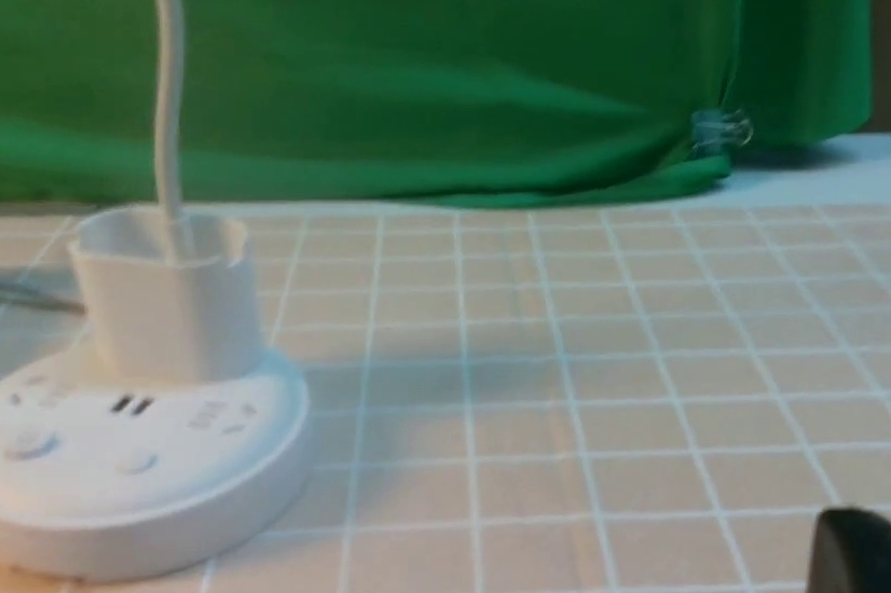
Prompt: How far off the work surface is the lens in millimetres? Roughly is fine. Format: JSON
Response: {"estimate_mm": 255}

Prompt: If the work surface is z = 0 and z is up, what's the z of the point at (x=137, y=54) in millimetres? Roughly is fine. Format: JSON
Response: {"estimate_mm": 90}

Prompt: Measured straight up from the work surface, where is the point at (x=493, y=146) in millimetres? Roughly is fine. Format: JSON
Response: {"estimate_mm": 33}

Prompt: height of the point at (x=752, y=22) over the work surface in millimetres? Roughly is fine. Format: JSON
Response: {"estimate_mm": 105}

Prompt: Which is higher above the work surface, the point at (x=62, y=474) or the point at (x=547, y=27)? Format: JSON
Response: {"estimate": "point at (x=547, y=27)"}

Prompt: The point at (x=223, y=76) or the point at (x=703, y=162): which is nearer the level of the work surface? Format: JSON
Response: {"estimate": "point at (x=703, y=162)"}

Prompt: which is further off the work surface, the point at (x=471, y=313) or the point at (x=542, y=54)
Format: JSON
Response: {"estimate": "point at (x=542, y=54)"}

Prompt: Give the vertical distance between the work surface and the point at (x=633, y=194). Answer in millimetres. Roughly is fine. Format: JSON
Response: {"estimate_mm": 0}

